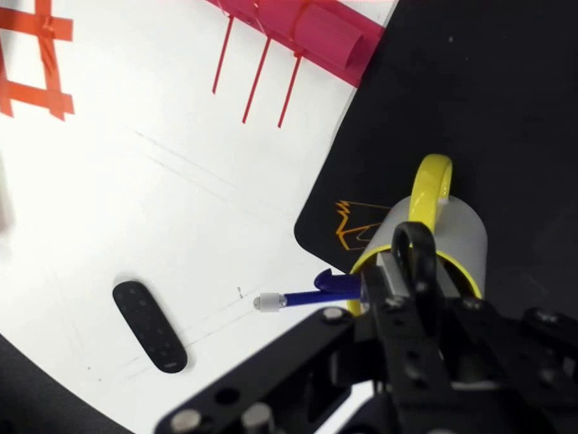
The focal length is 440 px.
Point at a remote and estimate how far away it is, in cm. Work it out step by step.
Position in the image: (149, 325)
Edges: (123, 283), (178, 371)
Span in pixels = √((178 - 123)² + (371 - 283)²) = 104 px
True span ≈ 11.7 cm
Distance = focal length × true span / span in pixels = 440 × 11.7 / 104 = 49.5 cm
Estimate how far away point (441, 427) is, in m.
0.07
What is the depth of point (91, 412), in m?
1.83
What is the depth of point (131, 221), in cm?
43.8
